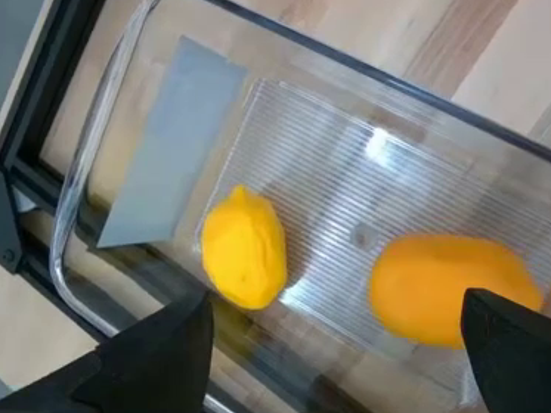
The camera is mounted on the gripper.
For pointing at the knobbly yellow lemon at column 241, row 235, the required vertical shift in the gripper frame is down.
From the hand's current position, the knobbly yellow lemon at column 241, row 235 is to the left.
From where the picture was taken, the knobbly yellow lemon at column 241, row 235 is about 25.9 cm away.
